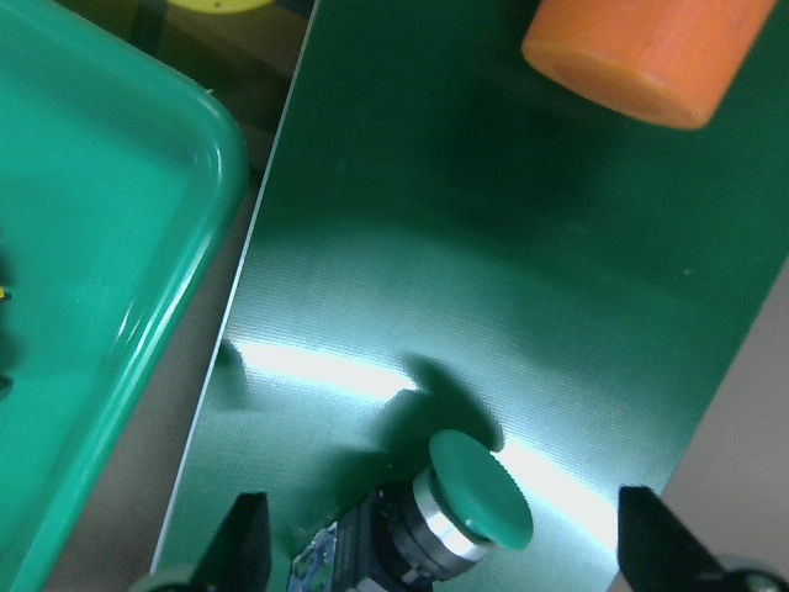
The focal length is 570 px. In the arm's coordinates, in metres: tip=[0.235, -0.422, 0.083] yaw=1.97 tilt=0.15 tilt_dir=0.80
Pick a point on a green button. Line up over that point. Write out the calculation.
Green button: pixel (477, 490)
Going straight down, the gripper lands at: (439, 502)
Gap right in the picture ≈ 0.010 m
Gap up in the picture ≈ 0.008 m
Picture right, in the arm's axes = (cos(yaw), sin(yaw)) = (cos(1.97), sin(1.97)) = (-0.389, 0.921)
Picture up, in the arm's axes = (-sin(yaw), cos(yaw)) = (-0.921, -0.389)
Move = gap right × picture right + gap up × picture up = 0.010 × (-0.389, 0.921) + 0.008 × (-0.921, -0.389) = (-0.011, 0.006) m
New position = tip + move = (0.235, -0.422) + (-0.011, 0.006) = (0.224, -0.416) m
Length of the move = √((-0.011)² + 0.006²) = 0.013 m
Lined up before the move (within 0.02 m)? 0.013 < 0.02, so yes
